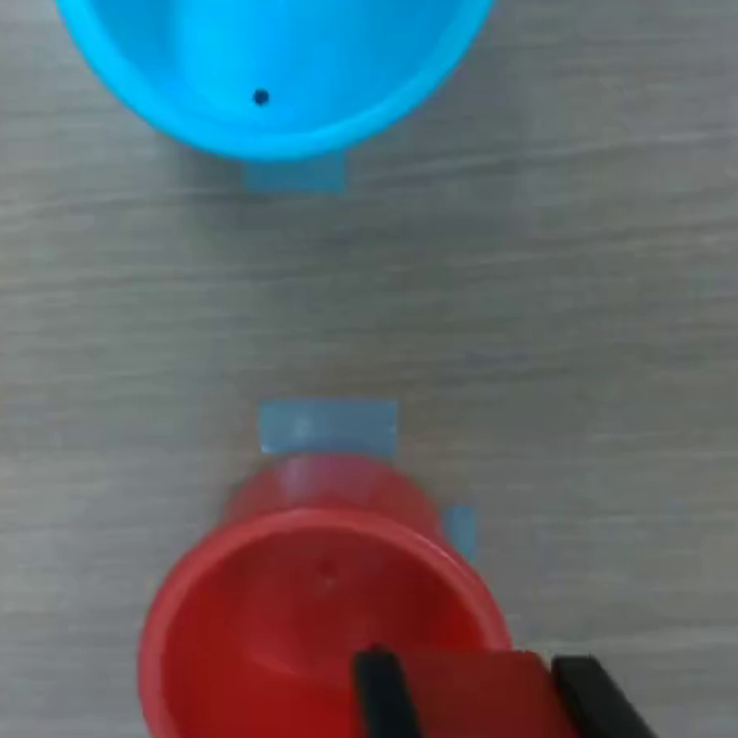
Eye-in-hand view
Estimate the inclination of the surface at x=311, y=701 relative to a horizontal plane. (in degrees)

81

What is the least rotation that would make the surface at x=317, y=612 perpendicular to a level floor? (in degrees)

82

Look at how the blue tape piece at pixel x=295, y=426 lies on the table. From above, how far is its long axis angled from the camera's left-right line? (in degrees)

1

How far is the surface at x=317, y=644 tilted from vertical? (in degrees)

61

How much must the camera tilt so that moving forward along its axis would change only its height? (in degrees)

13

